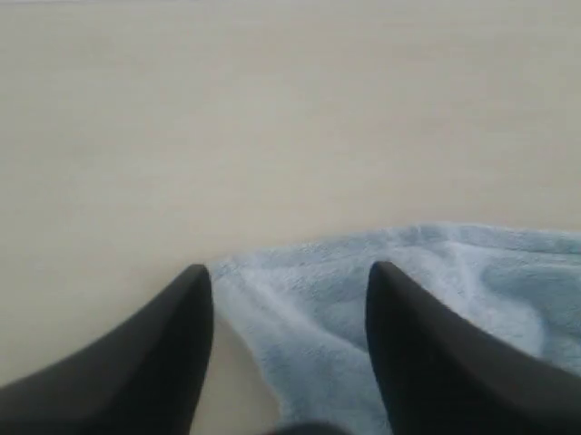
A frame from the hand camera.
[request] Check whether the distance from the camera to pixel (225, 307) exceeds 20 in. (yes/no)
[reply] No.
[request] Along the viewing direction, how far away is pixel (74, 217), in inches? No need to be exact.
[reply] About 12 in.
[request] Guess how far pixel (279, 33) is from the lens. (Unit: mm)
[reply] About 440 mm.
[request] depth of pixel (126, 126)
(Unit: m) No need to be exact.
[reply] About 0.36 m.
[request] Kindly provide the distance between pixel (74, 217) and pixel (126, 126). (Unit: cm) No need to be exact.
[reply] About 9 cm.
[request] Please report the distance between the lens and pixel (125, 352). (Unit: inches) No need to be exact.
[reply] About 3 in.
